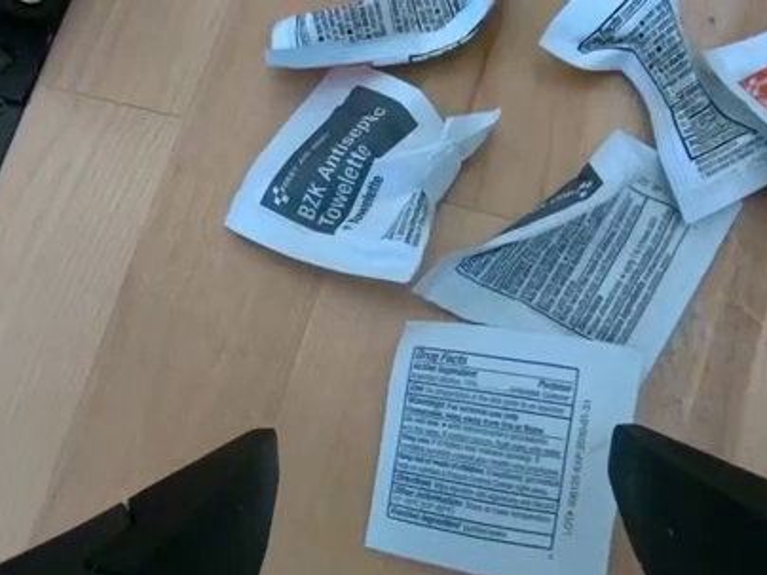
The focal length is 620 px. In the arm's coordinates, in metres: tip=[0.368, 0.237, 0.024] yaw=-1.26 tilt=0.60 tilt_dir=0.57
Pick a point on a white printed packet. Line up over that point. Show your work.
White printed packet: pixel (513, 401)
Going straight down, the gripper lands at: (452, 450)
Gap right in the image ≈ 0.013 m
Gap up in the image ≈ 0.010 m
Image right, in the arm's axes = (cos(yaw), sin(yaw)) = (cos(-1.26), sin(-1.26)) = (0.306, -0.952)
Image up, in the arm's axes = (-sin(yaw), cos(yaw)) = (0.952, 0.306)
Move = gap right × image right + gap up × image up = 0.013 × (0.306, -0.952) + 0.010 × (0.952, 0.306) = (0.013, -0.009) m
New position = tip + move = (0.368, 0.237) + (0.013, -0.009) = (0.381, 0.228) m
Distance to move = √(0.013² + (-0.009)²) = 0.016 m
Lined up to begin with (within 0.02 m)? 0.016 < 0.02, so yes
